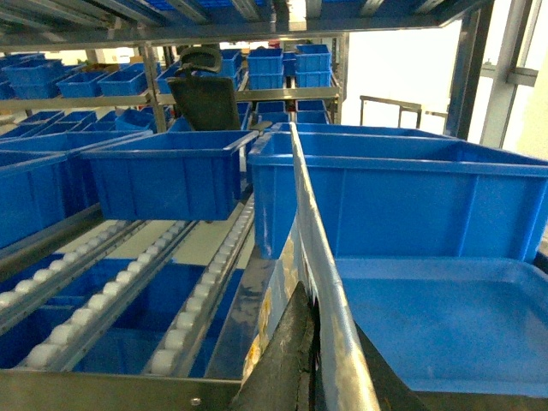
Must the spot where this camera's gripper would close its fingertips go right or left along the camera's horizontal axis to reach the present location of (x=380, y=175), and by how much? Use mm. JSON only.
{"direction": "right", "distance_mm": 132}

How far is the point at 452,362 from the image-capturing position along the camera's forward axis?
366 mm

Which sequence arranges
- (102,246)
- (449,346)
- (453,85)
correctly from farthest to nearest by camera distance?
(453,85) > (102,246) > (449,346)

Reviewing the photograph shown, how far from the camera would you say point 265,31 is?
3.214 ft

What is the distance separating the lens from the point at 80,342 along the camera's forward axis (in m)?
0.43

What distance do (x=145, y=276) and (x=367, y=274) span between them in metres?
0.38

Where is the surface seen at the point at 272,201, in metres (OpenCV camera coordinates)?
(-0.013, -0.017, 0.518)

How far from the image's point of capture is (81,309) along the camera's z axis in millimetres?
475

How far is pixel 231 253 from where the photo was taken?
2.134 feet

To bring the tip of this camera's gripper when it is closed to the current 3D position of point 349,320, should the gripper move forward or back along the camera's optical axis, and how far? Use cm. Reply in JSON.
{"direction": "back", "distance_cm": 2.7}

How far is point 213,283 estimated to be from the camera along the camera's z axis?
0.54 m

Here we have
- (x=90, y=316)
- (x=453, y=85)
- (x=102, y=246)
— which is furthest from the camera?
(x=453, y=85)

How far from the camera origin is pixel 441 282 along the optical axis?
20.12 inches

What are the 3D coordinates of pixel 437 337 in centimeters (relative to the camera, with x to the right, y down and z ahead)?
(18.1, 14.5, 39.9)

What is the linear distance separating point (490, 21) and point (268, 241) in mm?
798

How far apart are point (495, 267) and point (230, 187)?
1.752 feet

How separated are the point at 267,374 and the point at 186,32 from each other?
1.11 meters

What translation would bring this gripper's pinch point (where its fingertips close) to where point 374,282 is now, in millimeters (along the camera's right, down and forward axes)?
(130, 82, 411)

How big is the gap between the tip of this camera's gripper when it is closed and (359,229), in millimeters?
429

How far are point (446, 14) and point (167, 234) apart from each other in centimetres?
89.7

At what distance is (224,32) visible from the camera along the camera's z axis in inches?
38.91

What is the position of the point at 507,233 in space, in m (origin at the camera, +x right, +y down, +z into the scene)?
(0.340, 0.031, 0.516)

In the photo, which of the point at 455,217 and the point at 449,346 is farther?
the point at 455,217

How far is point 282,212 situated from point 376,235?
0.14 metres

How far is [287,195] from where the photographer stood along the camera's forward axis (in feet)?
1.65

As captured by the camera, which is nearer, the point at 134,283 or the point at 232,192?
the point at 134,283

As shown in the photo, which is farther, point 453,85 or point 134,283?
point 453,85
